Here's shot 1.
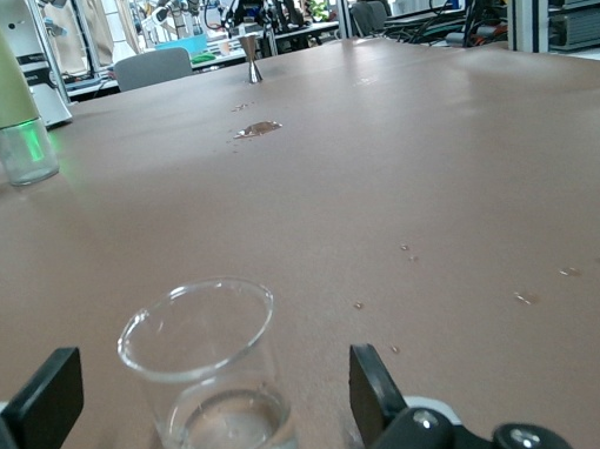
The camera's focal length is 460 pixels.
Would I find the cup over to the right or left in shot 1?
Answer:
left
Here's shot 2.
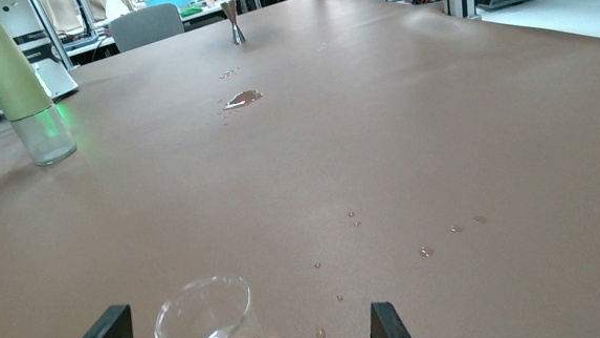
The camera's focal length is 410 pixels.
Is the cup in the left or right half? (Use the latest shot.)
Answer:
left
